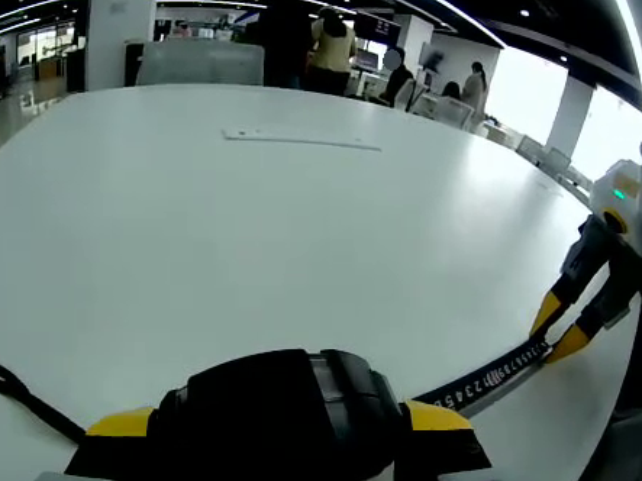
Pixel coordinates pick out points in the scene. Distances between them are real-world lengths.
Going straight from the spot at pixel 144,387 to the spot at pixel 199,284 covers 84 mm.
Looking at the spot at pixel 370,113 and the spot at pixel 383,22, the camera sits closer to the spot at pixel 370,113.
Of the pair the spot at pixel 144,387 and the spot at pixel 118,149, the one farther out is the spot at pixel 118,149.
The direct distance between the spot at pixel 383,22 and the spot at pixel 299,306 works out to 6163 mm.
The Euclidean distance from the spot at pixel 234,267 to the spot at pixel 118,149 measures 291 mm.
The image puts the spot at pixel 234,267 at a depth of 220 mm.
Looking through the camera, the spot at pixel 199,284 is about 200 mm away.
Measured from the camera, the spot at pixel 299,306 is 204 mm away.
